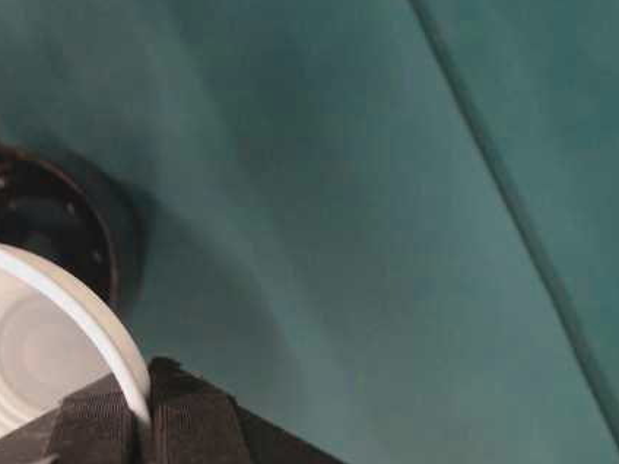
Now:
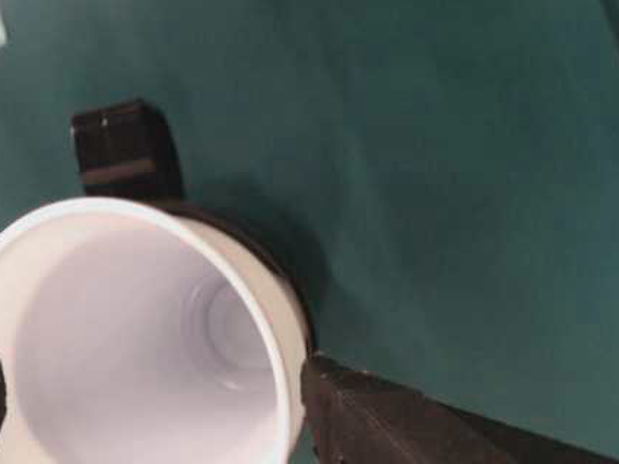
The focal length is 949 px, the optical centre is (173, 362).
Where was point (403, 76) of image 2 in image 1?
[237, 26]
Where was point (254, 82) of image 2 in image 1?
[117, 40]
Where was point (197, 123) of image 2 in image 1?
[74, 77]
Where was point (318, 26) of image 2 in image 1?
out of view
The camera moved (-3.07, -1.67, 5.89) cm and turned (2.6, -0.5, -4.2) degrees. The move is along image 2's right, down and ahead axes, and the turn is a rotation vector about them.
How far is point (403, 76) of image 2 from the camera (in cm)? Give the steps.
Match in image 1: (237, 26)
Lens distortion: small
Without the rotation = (237, 26) rotated by (-2.6, 0.5, 4.2) degrees = (267, 79)
Shift in x = 267 - 403 = -136 px
Pixels from centre = 267 - 173 = 94 px
Depth = (focal length · move right - pixels from centre · move ahead) / shift = (949 · (-3.07) - 94 · 5.89) / (-136) = (-2913.43 - 553.66) / (-136) = -3467.09 / (-136) = 25.5 cm
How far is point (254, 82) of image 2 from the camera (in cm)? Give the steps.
Match in image 1: (117, 40)
Lens distortion: small
Without the rotation = (117, 40) rotated by (-2.6, 0.5, 4.2) degrees = (148, 85)
Shift in x = 148 - 254 = -106 px
Pixels from centre = 148 - 173 = -25 px
Depth = (focal length · move right - pixels from centre · move ahead) / shift = (949 · (-3.07) - (-25) · 5.89) / (-106) = (-2913.43 - (-147.25)) / (-106) = -2766.18 / (-106) = 26.1 cm
